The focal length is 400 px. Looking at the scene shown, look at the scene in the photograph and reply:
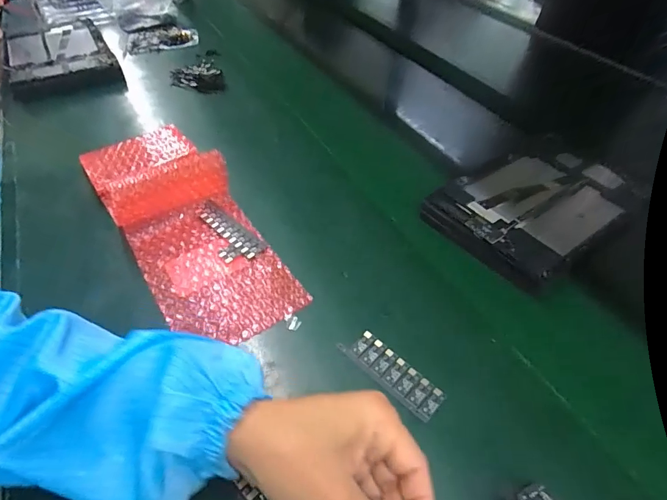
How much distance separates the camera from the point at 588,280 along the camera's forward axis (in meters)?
0.40

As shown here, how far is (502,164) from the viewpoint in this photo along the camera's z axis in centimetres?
50.4

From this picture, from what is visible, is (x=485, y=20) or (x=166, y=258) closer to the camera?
(x=166, y=258)

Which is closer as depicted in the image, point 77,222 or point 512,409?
point 512,409

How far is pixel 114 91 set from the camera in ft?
2.06

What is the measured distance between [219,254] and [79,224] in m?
0.17

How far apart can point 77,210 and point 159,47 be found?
1.498 ft

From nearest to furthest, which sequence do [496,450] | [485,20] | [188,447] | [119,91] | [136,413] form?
[188,447] → [136,413] → [496,450] → [119,91] → [485,20]

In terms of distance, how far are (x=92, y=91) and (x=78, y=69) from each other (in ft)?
0.16

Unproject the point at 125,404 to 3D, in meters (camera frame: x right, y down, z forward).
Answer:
(-0.116, 0.086, 0.222)

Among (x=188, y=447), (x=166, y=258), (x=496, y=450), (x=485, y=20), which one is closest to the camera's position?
(x=188, y=447)

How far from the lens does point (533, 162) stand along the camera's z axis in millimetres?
505

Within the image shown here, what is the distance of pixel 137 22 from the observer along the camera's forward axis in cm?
81.3

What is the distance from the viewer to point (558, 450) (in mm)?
287

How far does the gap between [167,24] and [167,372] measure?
852mm

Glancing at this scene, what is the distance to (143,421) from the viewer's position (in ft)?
0.72

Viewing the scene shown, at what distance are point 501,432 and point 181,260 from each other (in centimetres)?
32.2

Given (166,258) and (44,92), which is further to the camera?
(44,92)

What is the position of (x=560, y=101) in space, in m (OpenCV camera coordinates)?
(0.538, -0.352, 0.942)

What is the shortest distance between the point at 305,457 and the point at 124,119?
0.63m

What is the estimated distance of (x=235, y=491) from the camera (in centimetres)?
26.8

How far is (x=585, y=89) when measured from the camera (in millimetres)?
907

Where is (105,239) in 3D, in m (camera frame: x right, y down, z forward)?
(-0.239, -0.011, 0.417)
